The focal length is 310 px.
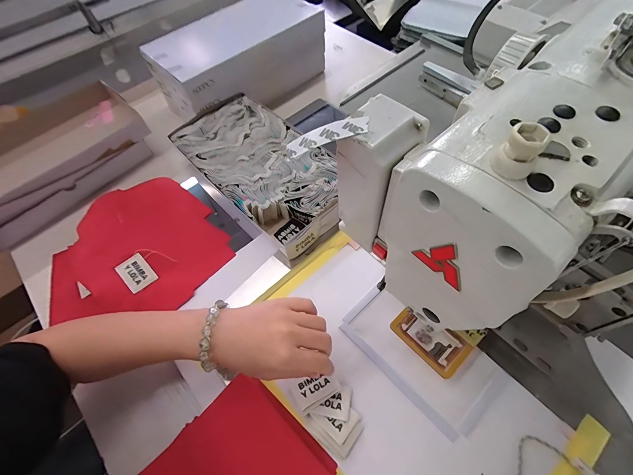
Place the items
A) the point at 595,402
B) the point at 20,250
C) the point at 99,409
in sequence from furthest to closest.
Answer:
1. the point at 20,250
2. the point at 99,409
3. the point at 595,402

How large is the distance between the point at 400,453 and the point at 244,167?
16.38 inches

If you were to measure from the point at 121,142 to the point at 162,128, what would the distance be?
0.076 m

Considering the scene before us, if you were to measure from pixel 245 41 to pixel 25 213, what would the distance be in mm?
519

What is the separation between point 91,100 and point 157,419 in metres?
0.548

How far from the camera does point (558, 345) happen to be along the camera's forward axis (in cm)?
33.7

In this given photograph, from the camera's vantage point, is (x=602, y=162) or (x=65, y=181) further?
(x=65, y=181)

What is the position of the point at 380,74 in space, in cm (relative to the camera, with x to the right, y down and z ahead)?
(13.4, -34.0, 65.3)

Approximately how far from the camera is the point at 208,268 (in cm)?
43.1

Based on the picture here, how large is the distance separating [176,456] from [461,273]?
13.18 inches

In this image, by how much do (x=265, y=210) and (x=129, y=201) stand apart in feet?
0.696

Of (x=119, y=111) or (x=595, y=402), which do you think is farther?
(x=119, y=111)

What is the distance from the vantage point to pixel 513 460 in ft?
1.006

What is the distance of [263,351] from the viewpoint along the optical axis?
0.918ft

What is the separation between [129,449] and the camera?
1.145ft

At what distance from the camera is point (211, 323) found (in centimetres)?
29.7

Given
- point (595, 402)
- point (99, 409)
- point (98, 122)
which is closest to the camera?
point (595, 402)

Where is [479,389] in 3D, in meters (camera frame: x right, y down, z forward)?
(0.177, 0.165, 0.339)

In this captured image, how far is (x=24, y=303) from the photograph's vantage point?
628 millimetres

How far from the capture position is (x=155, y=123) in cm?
55.8

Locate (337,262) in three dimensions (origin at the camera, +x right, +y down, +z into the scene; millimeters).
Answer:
(29, 34, 426)

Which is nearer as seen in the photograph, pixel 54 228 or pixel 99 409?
pixel 99 409

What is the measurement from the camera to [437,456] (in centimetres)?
31.5
